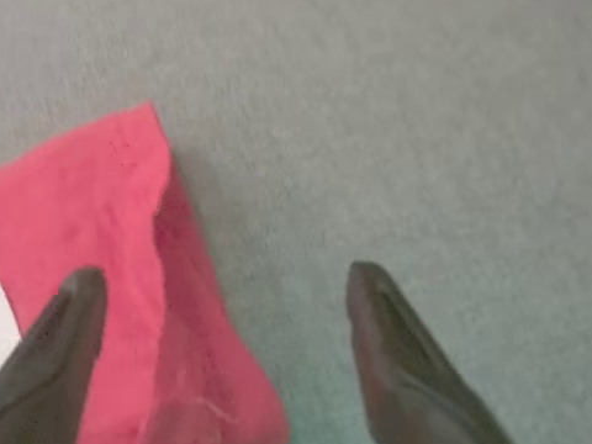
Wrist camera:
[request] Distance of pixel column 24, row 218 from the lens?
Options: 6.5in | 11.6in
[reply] 6.5in
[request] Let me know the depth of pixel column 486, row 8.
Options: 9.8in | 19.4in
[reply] 9.8in
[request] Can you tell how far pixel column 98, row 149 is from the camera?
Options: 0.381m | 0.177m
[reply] 0.177m
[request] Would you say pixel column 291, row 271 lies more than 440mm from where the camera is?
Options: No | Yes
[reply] No
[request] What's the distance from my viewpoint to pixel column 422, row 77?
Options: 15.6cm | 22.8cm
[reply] 22.8cm
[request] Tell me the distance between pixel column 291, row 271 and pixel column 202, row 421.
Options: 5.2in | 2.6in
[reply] 2.6in
